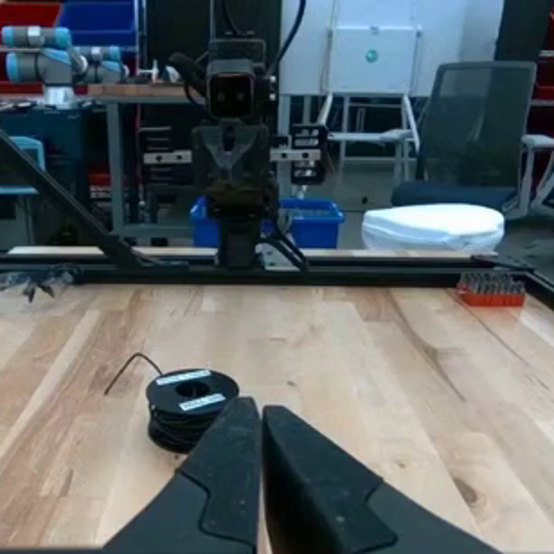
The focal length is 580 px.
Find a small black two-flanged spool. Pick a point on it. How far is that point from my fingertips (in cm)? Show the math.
Where the fingertips would meet: at (262, 426), depth ≈ 10.9 cm
Small black two-flanged spool: at (193, 393), depth ≈ 43.0 cm
Ahead = object depth - fingertip depth = 43.0 - 10.9 = 32.1 cm
Right of the fingertips ≈ -2.0 cm
Down from the fingertips ≈ 3.0 cm
Straight-line distance = √(ahead² + right² + down²) = √(32.1² + (-2.0)² + 3.0²) = 32.3 cm
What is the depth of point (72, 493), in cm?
36.7
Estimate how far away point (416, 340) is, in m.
0.588
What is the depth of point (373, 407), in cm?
46.7
